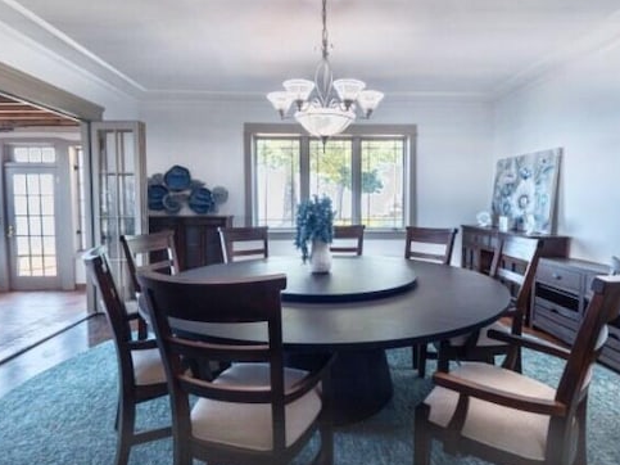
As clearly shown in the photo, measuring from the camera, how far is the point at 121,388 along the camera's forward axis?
5.95ft

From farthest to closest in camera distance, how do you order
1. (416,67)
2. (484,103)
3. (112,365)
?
(484,103), (416,67), (112,365)

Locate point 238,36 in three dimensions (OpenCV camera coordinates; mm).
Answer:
(-565, -1562, 3302)

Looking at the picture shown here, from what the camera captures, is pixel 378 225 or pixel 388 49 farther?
pixel 378 225

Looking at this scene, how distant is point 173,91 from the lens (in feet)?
16.7

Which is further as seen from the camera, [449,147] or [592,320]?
[449,147]

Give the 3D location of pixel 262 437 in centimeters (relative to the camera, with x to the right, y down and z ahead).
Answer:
(-15, 68, 138)

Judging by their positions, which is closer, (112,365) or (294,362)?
(294,362)

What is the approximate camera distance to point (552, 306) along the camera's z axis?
341 centimetres

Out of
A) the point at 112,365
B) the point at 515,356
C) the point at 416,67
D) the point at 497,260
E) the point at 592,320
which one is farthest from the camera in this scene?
the point at 416,67

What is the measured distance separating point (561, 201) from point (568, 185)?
17cm

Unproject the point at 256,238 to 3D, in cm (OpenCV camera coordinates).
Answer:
(-45, 5, 350)

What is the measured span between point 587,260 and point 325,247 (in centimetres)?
260

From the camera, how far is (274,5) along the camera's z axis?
275 centimetres

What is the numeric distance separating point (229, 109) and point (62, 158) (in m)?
2.57

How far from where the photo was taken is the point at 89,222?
4.45m

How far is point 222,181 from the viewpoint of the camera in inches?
213

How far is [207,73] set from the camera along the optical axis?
435cm

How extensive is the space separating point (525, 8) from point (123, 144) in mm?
3887

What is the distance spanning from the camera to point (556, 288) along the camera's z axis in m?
3.37

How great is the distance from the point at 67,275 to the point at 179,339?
18.5ft

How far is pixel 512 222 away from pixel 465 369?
3335 mm

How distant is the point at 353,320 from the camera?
159cm
